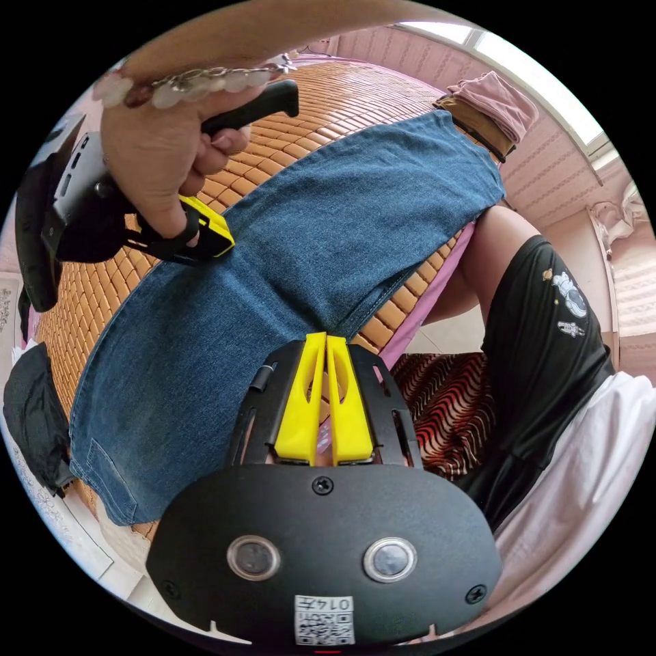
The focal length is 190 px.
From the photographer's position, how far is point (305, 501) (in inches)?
1.63

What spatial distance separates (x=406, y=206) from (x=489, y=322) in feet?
0.75

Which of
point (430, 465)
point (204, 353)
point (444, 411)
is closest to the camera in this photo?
point (204, 353)

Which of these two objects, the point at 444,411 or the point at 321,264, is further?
the point at 444,411

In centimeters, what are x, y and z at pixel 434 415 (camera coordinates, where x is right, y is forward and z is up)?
(21.7, 34.7, -16.7)

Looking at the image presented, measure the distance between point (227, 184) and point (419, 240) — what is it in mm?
278

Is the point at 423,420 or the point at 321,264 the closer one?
the point at 321,264

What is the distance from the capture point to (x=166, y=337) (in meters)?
0.17

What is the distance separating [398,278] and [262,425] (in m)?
0.19

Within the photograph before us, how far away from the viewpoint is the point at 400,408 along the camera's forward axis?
0.08 metres

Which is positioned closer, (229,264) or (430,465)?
(229,264)

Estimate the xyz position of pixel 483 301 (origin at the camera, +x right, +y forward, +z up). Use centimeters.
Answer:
(28.7, 29.2, 6.2)

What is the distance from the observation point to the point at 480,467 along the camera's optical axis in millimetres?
205

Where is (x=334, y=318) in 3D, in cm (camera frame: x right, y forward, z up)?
(0.4, 18.6, 1.6)

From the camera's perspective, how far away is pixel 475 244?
27.5 cm

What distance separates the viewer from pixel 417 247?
19.9 centimetres

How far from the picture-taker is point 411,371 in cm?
53.8

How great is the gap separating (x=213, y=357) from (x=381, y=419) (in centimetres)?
17.1

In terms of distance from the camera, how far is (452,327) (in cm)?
87.7

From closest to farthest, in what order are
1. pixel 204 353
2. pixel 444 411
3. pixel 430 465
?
1. pixel 204 353
2. pixel 430 465
3. pixel 444 411

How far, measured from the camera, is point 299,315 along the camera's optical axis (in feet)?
0.62

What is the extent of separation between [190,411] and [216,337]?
3.38 inches

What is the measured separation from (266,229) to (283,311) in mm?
99
